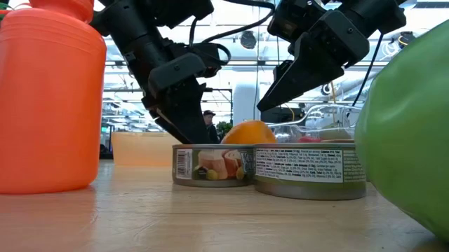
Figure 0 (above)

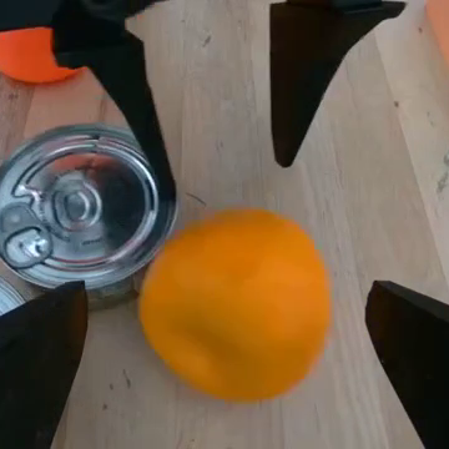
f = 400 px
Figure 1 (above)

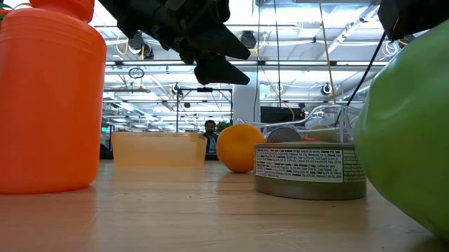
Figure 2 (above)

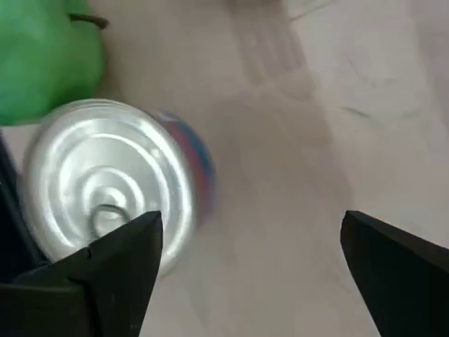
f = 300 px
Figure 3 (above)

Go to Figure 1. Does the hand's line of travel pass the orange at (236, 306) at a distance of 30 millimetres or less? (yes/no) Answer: Yes.
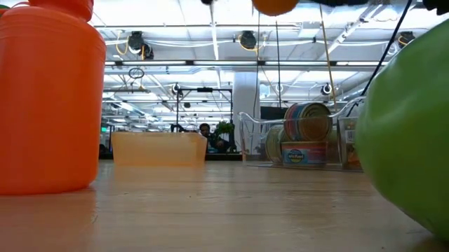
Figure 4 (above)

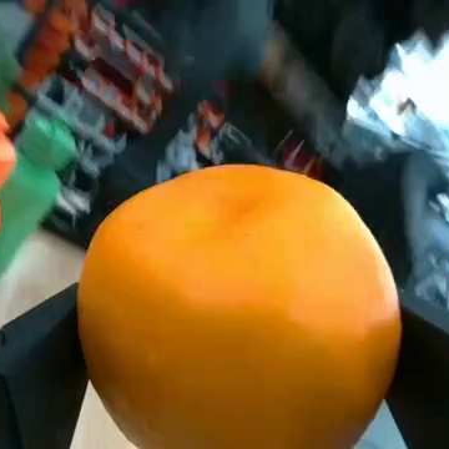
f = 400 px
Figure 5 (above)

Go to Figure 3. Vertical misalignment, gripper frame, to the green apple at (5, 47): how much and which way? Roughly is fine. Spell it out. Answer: Up by fifty-nine millimetres.
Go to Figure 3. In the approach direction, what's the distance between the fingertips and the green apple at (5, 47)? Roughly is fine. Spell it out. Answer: Sixteen millimetres.
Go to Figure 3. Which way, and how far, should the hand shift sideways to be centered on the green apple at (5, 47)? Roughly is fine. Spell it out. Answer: Left by eighty-six millimetres.
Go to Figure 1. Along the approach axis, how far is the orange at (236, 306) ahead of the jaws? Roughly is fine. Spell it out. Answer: Twenty-one millimetres.
